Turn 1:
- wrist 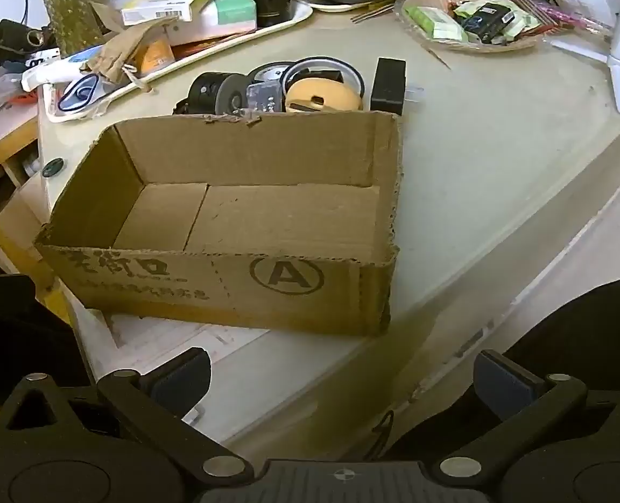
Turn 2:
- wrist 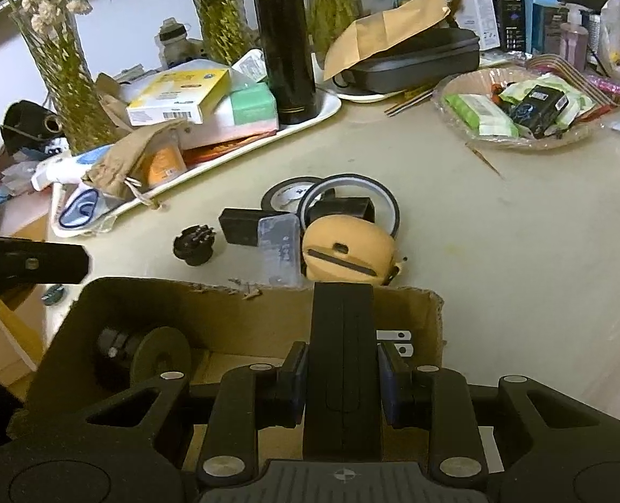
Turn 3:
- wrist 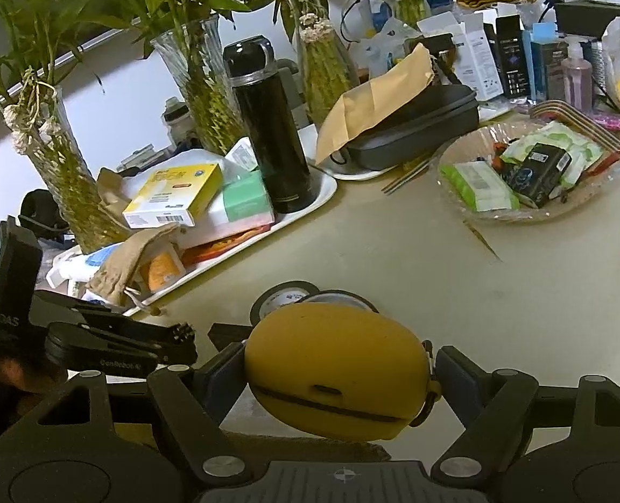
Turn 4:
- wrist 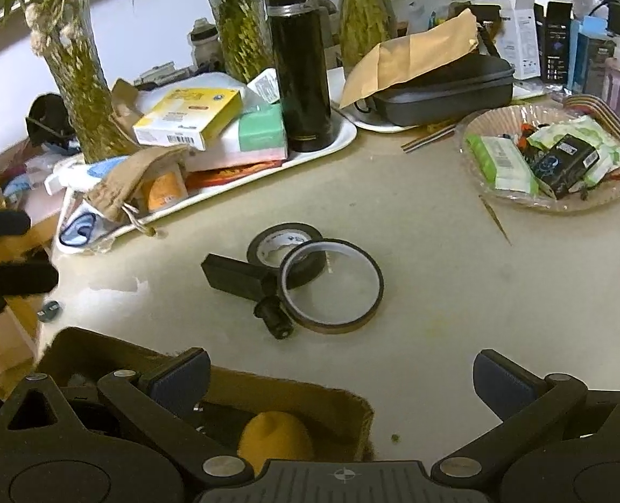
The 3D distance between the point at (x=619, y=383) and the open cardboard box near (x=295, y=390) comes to 0.245 m.
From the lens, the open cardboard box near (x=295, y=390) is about 0.211 m away.
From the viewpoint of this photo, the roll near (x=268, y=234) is 0.396 m away.
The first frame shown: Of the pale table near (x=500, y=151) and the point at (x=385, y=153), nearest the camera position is the point at (x=385, y=153).
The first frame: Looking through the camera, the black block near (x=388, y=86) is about 0.329 m away.
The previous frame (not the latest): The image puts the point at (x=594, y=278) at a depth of 0.305 m.
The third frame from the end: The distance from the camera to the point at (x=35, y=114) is 0.694 m.
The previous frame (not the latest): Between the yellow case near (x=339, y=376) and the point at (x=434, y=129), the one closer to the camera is the yellow case near (x=339, y=376).
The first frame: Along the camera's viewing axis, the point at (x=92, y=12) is 0.508 m out.
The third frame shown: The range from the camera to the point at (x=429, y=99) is 0.531 m.
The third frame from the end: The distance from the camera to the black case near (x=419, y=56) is 0.507 m.
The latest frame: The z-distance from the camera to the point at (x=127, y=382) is 0.086 m.
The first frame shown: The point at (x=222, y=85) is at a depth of 0.353 m.
